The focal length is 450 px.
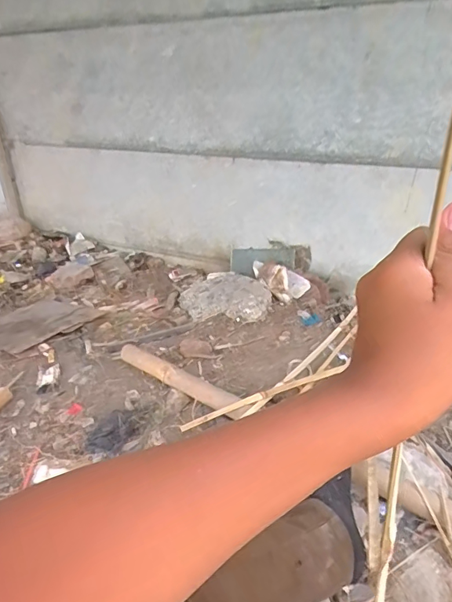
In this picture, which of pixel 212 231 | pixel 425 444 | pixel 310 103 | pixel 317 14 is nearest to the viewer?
pixel 425 444

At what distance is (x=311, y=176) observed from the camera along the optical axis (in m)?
1.34

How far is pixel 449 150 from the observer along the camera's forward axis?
234 mm

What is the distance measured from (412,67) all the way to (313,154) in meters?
0.33

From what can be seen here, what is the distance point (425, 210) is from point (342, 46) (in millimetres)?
494

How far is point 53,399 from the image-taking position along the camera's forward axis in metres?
1.10

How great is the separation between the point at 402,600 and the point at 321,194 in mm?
1041

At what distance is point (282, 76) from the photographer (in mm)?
1236

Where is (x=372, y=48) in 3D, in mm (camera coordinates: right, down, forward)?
(362, -625, 1109)

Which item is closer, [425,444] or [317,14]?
[425,444]

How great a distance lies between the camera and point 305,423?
9.27 inches

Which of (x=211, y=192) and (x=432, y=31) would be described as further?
(x=211, y=192)

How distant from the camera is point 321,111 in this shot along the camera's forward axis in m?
1.25

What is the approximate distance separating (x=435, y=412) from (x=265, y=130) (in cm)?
123.8

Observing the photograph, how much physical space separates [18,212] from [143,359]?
1491 mm

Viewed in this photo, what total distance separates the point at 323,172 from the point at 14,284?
3.791ft

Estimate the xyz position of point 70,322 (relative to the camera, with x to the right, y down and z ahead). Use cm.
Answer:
(-47.6, 6.6, 136.9)

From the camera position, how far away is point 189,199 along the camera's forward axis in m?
1.60

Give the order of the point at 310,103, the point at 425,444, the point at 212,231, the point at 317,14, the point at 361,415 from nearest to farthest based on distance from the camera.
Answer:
1. the point at 361,415
2. the point at 425,444
3. the point at 317,14
4. the point at 310,103
5. the point at 212,231

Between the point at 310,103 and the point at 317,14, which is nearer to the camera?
the point at 317,14

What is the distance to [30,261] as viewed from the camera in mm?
1848

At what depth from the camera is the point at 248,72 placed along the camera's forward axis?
127.6 centimetres

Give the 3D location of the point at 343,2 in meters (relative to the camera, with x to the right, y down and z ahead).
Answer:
(0.285, -0.724, 1.083)
